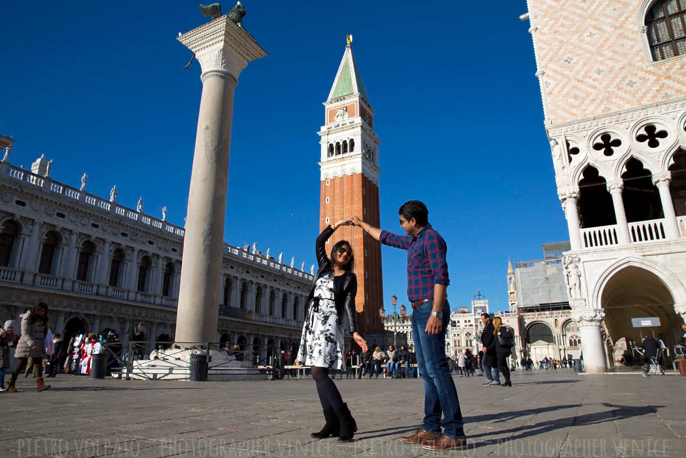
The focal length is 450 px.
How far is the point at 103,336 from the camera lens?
593 inches

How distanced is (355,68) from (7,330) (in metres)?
58.8

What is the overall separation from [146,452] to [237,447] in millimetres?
549

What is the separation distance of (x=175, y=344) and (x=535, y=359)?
188 feet

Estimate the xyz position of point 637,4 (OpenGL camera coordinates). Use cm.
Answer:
(1089, 828, -1683)

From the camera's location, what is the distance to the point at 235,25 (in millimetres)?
14680

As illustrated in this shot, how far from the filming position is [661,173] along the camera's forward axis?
1500 centimetres

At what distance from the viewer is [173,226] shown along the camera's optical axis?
30688mm

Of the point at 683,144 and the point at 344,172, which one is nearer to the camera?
the point at 683,144

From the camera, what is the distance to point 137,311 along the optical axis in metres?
26.8

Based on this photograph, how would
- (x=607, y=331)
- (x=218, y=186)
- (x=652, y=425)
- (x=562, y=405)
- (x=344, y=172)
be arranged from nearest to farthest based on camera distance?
(x=652, y=425) → (x=562, y=405) → (x=218, y=186) → (x=607, y=331) → (x=344, y=172)

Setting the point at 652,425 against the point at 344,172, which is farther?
the point at 344,172

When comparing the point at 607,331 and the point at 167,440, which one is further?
the point at 607,331

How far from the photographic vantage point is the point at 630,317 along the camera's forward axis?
24547 mm

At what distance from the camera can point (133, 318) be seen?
26469mm

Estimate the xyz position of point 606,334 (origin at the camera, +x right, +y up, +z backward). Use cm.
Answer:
(1189, -476, -2052)

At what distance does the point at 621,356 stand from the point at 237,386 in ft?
110

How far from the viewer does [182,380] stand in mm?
11992

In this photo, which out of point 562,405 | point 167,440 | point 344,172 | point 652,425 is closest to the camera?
point 167,440

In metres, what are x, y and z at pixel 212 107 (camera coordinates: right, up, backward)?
(-3.98, 3.70, -13.90)

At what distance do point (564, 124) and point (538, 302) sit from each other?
37773mm

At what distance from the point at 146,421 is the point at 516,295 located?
53.1 m

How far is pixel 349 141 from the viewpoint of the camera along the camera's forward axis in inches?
2222
